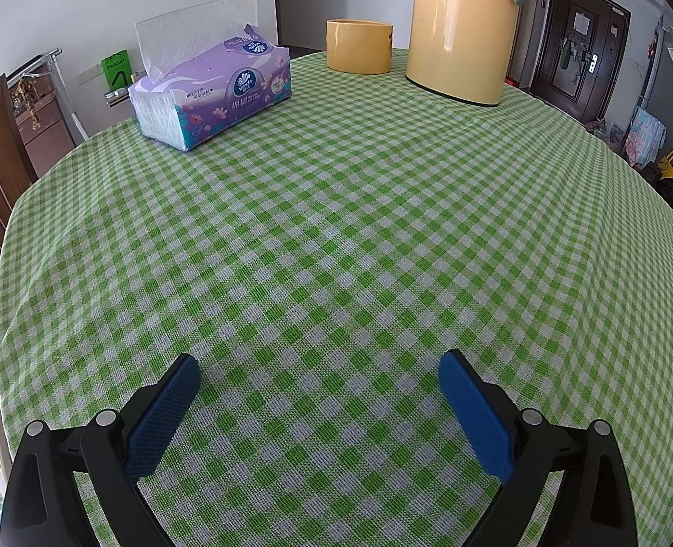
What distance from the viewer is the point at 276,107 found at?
0.243m

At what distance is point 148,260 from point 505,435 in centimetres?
17.1

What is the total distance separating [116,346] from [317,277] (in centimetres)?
10.2

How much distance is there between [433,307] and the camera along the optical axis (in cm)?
12.8

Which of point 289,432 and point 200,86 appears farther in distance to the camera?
point 200,86

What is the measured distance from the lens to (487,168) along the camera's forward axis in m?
0.201

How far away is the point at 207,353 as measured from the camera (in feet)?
0.362

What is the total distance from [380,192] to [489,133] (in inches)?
6.66

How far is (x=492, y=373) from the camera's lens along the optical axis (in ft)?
0.361

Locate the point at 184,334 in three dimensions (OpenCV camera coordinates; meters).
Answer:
(-0.065, 0.027, 0.114)

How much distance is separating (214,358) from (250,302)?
3.0 cm

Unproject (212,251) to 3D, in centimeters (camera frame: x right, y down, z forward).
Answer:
(-6.3, -1.1, 14.2)

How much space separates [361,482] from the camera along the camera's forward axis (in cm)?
8.5

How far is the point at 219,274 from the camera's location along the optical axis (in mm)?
134

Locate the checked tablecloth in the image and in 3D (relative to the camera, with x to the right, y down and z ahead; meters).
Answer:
(345, 219), at (0.005, -0.029, 0.158)

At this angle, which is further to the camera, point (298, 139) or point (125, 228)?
point (298, 139)

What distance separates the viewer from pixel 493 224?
163 millimetres

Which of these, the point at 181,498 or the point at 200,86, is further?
the point at 200,86
